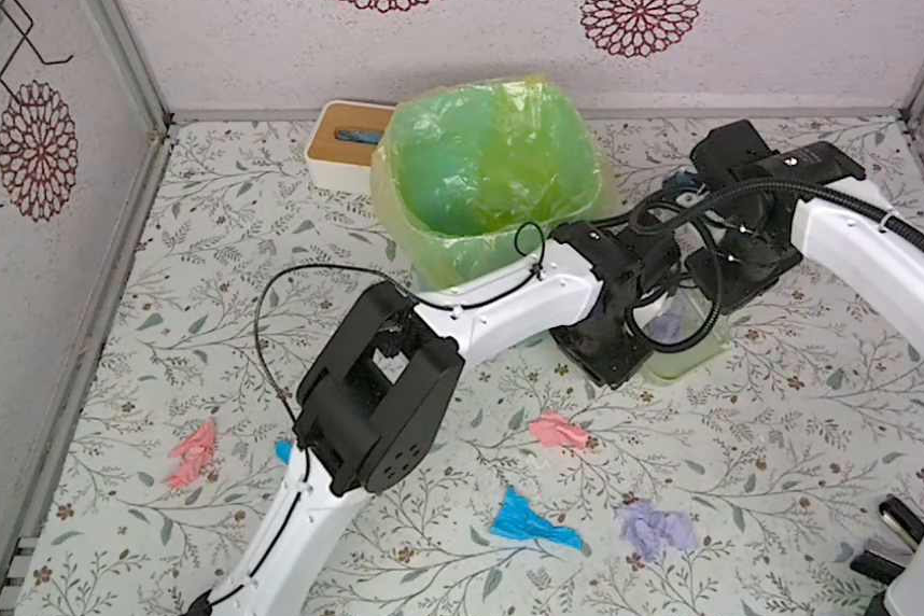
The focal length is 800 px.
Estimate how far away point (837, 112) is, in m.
1.256
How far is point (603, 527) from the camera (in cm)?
85.5
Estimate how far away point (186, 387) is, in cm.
95.7
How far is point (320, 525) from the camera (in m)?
0.596
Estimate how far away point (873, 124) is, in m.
1.231
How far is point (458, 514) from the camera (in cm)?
86.3
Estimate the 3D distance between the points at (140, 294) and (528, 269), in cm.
62.2
